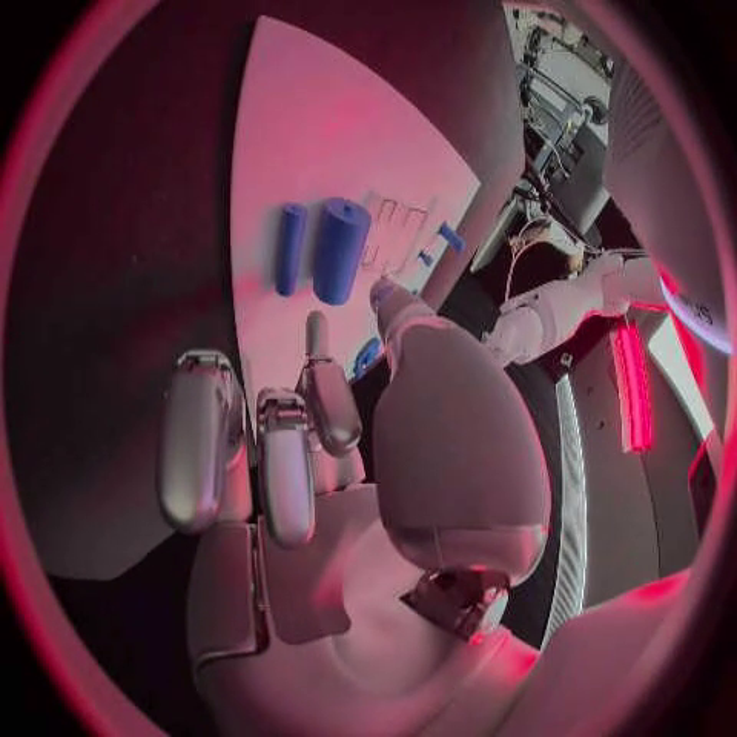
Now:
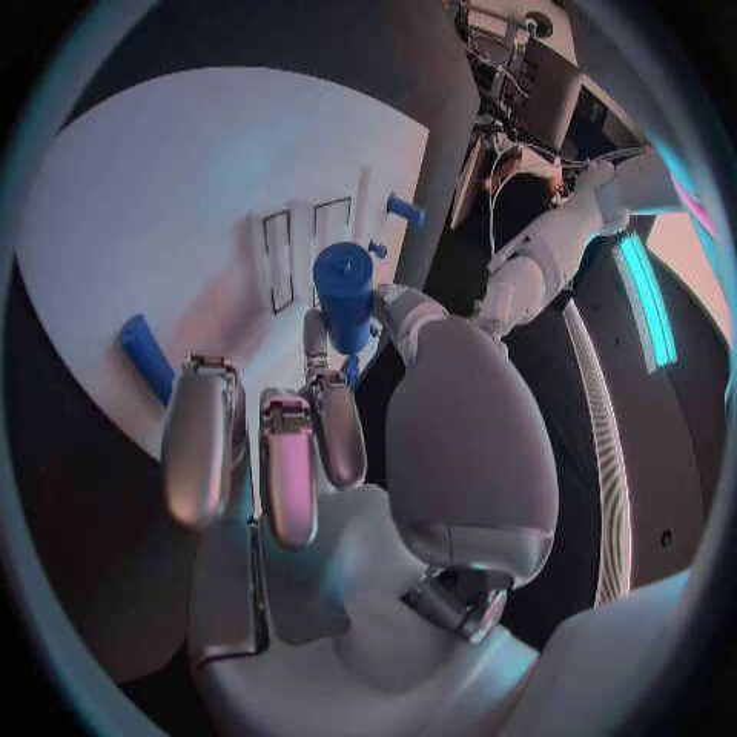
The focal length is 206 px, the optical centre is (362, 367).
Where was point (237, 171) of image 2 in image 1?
[378, 160]
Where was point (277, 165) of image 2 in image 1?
[396, 169]
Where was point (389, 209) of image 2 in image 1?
[440, 232]
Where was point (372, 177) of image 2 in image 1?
[437, 204]
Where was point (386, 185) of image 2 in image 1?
[443, 213]
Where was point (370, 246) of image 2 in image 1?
[420, 253]
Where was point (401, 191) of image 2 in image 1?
[451, 221]
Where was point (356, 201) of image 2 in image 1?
[425, 217]
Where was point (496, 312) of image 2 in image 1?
[499, 344]
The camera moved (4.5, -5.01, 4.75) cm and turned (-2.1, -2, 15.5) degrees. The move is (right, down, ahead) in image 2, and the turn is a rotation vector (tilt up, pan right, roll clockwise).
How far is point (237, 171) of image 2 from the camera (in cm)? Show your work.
In image 1: (378, 160)
Lens distortion: too large to triangulate
Depth ~ 7.4 cm
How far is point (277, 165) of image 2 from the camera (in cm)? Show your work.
In image 1: (396, 169)
Lens distortion: too large to triangulate
Depth ~ 9.1 cm
